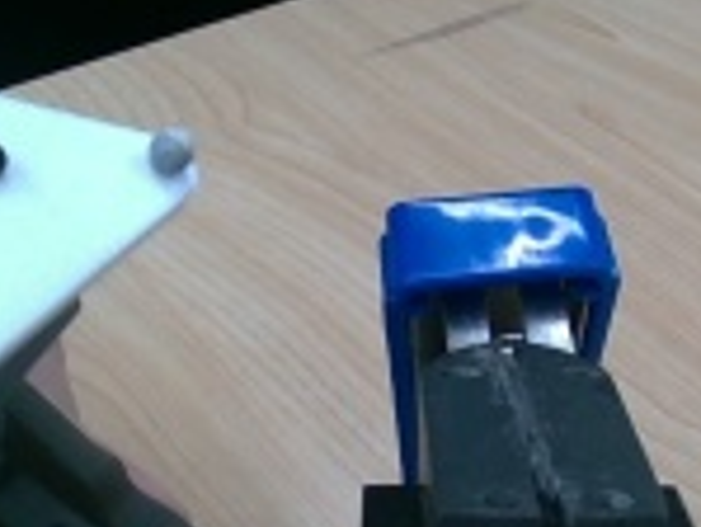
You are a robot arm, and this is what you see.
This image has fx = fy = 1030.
Given the surface at (x=698, y=289) and the surface at (x=289, y=185), the farther one from the lens is the surface at (x=289, y=185).
In the depth comparison of the surface at (x=25, y=289) and the surface at (x=129, y=77), the closer one is the surface at (x=25, y=289).
In camera coordinates, the surface at (x=190, y=176) has a depth of 13.2 cm.
The surface at (x=16, y=105) has a depth from the camera of 12.3 cm.
The range from the camera to the surface at (x=157, y=439) is 27.1 cm.
The vector from the surface at (x=129, y=77) to the surface at (x=157, y=439) has a length of 21.7 cm.
